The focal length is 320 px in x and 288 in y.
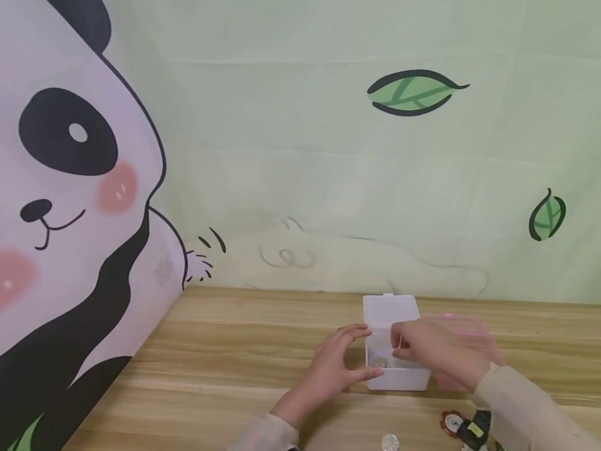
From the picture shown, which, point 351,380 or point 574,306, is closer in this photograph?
point 351,380

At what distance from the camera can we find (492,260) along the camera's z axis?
590 mm

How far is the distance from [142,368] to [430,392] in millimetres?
477

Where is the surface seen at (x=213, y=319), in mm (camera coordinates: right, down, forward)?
(-168, 207, 668)

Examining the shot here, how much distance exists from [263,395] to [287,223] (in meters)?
0.31

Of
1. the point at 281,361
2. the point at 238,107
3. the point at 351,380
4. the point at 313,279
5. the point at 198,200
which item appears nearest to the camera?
the point at 351,380

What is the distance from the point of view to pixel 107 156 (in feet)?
1.61

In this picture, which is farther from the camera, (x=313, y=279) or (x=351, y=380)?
(x=313, y=279)

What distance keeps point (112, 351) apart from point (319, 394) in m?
0.34

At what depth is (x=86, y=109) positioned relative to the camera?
0.45 m

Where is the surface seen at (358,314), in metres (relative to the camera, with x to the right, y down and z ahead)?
(0.117, 0.198, 0.637)

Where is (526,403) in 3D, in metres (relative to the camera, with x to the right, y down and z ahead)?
(0.234, 0.206, 0.309)

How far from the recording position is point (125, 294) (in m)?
0.55

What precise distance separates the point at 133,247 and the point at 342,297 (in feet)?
1.33

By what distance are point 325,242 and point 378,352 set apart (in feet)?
0.78

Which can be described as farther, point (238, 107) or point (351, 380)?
point (238, 107)

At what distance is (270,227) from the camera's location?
0.63 metres

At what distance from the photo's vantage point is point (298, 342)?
59.4cm

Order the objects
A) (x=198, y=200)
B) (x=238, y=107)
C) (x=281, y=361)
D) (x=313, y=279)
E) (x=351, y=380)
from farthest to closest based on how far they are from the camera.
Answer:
(x=313, y=279)
(x=198, y=200)
(x=281, y=361)
(x=238, y=107)
(x=351, y=380)

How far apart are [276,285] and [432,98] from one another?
1.642 ft

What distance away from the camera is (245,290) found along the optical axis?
0.73 metres

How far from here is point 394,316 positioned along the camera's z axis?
0.56m

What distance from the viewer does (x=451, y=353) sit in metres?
0.39
